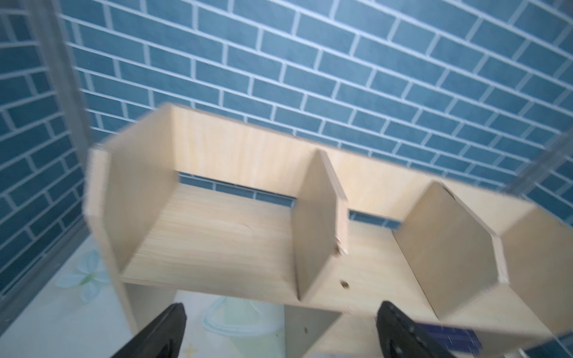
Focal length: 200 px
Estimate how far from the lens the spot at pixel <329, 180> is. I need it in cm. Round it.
22 cm
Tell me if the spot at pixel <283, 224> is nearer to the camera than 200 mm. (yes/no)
No
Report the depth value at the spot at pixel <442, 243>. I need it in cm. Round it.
27 cm
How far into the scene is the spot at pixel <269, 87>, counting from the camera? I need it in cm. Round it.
45 cm
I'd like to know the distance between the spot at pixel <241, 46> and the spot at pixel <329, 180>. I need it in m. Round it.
0.35 m
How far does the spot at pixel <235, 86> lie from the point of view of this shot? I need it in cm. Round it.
45 cm
